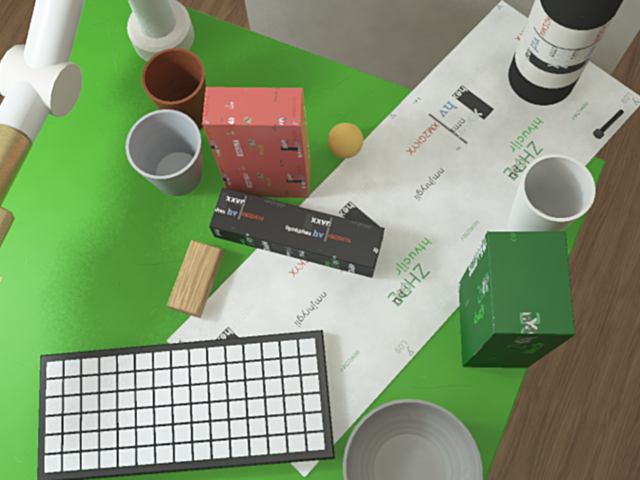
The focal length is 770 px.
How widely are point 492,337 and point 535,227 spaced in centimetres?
16.2

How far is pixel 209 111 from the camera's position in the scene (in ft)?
2.303

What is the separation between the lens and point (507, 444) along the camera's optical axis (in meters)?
1.415

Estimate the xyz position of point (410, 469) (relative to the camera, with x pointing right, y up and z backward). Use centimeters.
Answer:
(8.9, -22.7, -77.0)

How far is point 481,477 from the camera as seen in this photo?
73.4 cm

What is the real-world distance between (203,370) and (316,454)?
143mm

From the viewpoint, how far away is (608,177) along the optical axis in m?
1.572

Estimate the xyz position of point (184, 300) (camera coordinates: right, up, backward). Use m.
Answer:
(-0.144, -0.064, -0.812)

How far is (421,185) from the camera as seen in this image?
2.844 feet

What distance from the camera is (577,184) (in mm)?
766

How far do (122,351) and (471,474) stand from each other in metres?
0.372

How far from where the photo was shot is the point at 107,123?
904mm

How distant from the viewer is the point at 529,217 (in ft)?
2.478

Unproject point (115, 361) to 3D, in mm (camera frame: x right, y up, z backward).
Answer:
(-213, -127, -797)

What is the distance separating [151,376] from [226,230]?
0.171 m

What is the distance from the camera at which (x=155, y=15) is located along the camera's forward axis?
85.8cm

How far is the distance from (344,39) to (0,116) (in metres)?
0.899

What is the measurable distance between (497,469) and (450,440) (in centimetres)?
69.7
